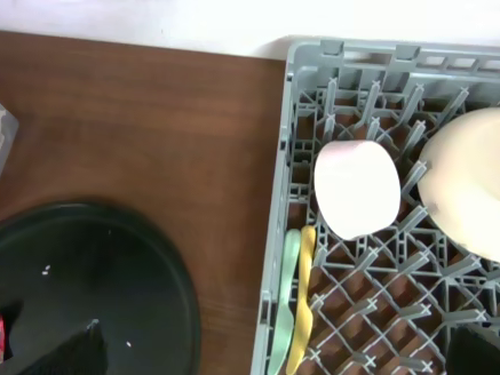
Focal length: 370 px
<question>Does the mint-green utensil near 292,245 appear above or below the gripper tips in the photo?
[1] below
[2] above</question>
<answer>[2] above</answer>
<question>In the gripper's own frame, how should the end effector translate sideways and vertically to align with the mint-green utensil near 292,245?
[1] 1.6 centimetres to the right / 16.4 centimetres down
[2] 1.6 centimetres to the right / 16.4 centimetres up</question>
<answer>[1] 1.6 centimetres to the right / 16.4 centimetres down</answer>
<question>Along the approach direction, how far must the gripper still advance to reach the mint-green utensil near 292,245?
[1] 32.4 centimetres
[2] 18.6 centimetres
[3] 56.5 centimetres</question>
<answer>[1] 32.4 centimetres</answer>
